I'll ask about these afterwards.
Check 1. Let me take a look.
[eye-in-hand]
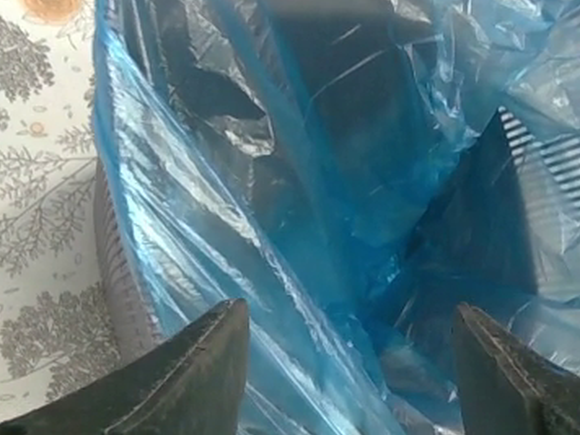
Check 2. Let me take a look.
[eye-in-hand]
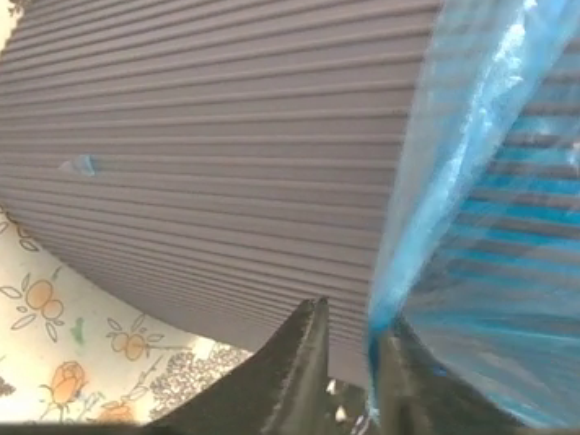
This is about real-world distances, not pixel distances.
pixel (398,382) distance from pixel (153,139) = 118 millimeters.
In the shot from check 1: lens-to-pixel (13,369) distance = 435 millimeters.
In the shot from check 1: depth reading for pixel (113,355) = 459 millimeters.
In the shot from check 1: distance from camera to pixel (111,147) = 184 millimeters.
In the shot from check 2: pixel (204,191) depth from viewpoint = 177 millimeters.
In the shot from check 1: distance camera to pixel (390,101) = 282 millimeters.
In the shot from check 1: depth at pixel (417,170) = 300 millimeters.
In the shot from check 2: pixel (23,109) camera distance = 236 millimeters.
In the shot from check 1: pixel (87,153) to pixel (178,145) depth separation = 289 millimeters.
